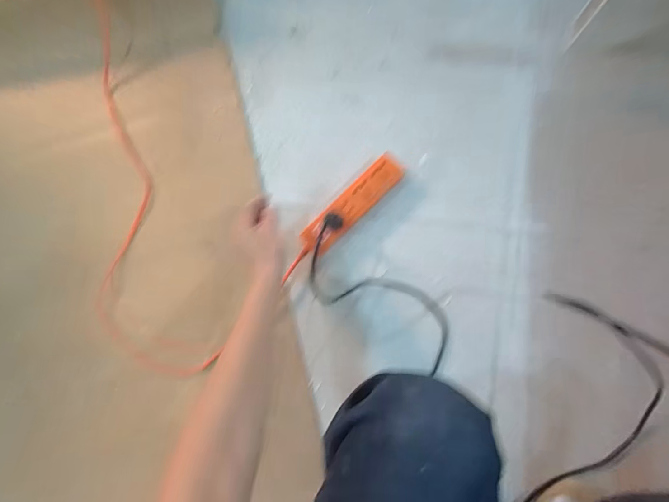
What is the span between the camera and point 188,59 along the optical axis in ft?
2.389

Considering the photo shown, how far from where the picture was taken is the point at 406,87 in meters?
0.671

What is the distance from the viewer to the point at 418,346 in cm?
61.6

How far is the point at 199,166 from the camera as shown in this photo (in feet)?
2.371

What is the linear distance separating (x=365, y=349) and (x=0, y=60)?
1078mm

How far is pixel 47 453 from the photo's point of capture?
1038mm

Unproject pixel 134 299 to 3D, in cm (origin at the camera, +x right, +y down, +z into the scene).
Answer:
(-40.6, 9.8, 71.7)

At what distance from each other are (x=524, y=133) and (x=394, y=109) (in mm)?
234

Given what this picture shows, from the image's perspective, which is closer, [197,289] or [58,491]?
[197,289]

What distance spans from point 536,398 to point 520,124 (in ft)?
1.559

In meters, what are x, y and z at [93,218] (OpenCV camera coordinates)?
(-0.756, -0.101, 1.110)

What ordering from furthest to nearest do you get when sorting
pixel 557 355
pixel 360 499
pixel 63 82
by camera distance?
1. pixel 63 82
2. pixel 557 355
3. pixel 360 499

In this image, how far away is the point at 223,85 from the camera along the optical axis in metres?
0.719

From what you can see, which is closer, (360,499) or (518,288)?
(360,499)

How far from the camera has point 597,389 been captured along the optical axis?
57.6cm

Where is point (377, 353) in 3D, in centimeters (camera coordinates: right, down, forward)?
(7.6, 18.1, 62.2)

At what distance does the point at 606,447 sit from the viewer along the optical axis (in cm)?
56.2

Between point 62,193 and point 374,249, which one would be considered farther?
point 62,193

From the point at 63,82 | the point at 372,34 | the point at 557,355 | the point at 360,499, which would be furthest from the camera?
the point at 63,82

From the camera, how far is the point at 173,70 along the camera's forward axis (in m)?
0.730

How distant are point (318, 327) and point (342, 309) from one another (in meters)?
0.057

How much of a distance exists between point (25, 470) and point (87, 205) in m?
0.772

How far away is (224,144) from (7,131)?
668 mm
